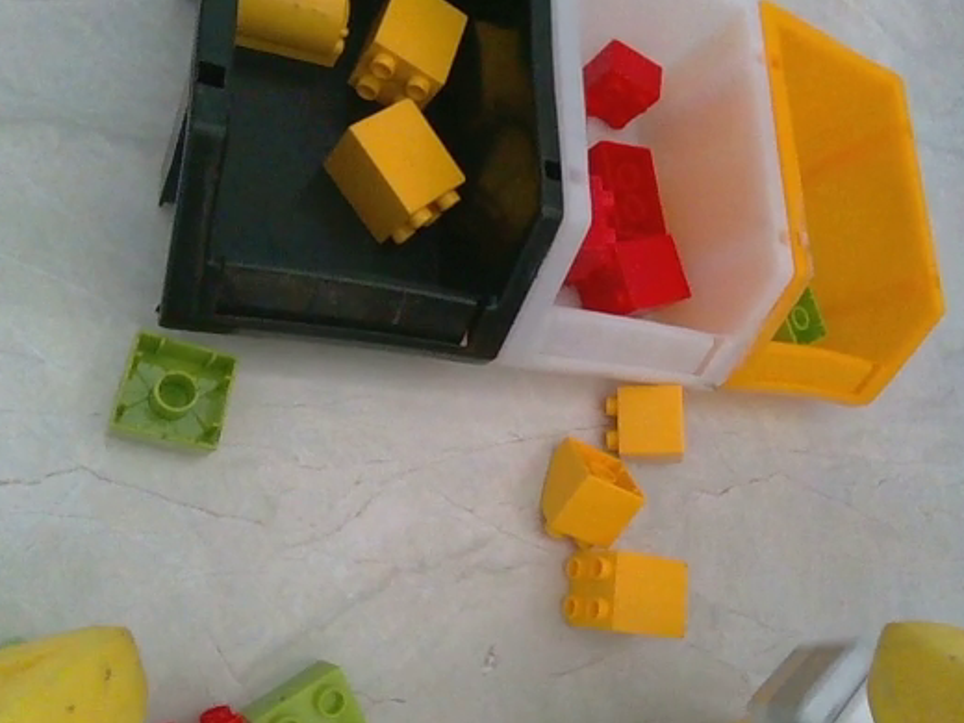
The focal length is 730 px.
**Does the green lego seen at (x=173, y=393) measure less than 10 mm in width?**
no

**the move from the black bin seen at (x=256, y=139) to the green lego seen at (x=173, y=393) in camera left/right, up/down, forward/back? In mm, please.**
left 12, down 98, back 46

